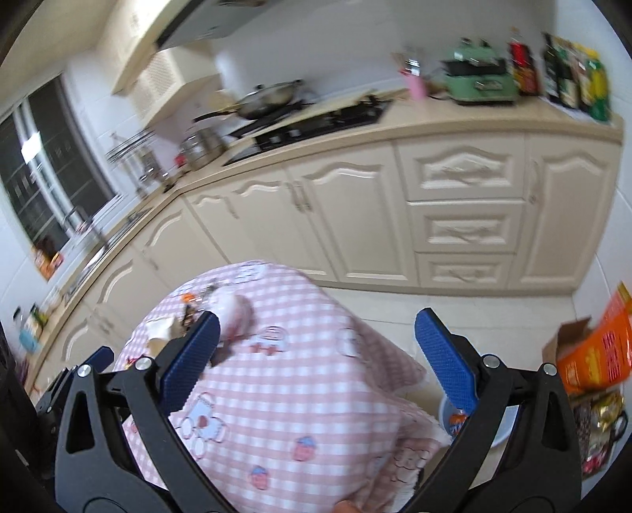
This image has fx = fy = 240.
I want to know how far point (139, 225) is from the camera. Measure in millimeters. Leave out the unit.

1054

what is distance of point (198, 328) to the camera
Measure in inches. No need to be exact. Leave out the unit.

4

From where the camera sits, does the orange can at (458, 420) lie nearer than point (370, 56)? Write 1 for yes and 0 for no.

1

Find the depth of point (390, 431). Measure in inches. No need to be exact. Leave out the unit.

8

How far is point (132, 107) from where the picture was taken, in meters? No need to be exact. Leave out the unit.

1.28

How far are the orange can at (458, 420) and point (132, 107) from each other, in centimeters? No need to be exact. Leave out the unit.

267

